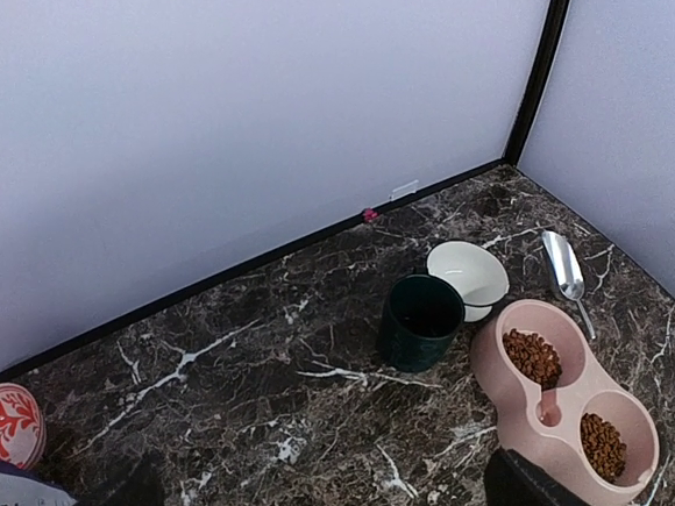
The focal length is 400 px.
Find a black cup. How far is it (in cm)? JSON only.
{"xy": [423, 309], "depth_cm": 46.3}
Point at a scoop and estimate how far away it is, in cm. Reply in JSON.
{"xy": [567, 273], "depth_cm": 51.3}
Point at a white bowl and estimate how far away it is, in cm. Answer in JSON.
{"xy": [461, 263], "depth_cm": 51.1}
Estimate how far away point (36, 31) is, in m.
0.242
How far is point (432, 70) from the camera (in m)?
0.545
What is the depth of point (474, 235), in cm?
62.3
